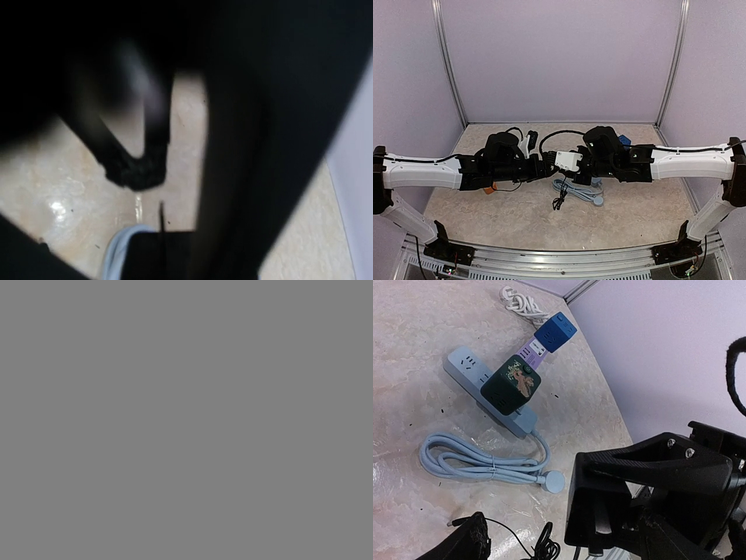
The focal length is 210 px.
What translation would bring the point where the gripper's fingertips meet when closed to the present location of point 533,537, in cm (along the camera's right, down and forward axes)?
(-4.3, 12.9, 18.5)

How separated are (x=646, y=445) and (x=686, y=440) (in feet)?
0.089

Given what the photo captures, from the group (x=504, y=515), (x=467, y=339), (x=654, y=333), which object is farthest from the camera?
(x=654, y=333)

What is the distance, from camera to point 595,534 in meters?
0.075

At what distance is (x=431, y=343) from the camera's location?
267mm

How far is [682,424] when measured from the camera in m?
0.600

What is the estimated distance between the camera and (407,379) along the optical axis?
22.6cm

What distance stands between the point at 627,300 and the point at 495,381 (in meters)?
0.617

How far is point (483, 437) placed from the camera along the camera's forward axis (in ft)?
0.944

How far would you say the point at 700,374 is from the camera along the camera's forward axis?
20.81 inches

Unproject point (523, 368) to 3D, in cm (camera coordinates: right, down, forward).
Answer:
(-5.0, -7.0, 27.0)

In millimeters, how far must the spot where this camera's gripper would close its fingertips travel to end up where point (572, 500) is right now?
16

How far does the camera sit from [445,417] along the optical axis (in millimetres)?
254

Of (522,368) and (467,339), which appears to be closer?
(522,368)

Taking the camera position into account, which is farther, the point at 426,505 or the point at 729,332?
the point at 729,332

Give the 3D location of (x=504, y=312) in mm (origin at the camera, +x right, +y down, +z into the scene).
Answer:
(-129, -248, 418)

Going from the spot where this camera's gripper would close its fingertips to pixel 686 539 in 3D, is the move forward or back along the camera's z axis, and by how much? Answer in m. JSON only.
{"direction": "back", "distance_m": 0.034}

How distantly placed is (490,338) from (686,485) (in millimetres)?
392

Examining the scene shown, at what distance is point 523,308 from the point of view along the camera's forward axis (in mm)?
430

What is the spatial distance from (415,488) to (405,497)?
18 mm

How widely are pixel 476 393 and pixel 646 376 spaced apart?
1.838 feet

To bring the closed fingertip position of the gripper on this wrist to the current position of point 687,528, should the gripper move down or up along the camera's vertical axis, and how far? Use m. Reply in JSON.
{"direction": "down", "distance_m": 0.018}

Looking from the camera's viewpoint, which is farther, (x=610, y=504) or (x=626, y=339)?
(x=626, y=339)

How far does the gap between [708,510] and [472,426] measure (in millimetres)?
289

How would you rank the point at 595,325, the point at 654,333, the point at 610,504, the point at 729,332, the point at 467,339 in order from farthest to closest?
the point at 595,325, the point at 654,333, the point at 729,332, the point at 467,339, the point at 610,504

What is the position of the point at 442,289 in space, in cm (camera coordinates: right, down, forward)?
(-23.8, -26.4, 31.0)

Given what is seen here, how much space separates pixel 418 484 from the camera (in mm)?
198
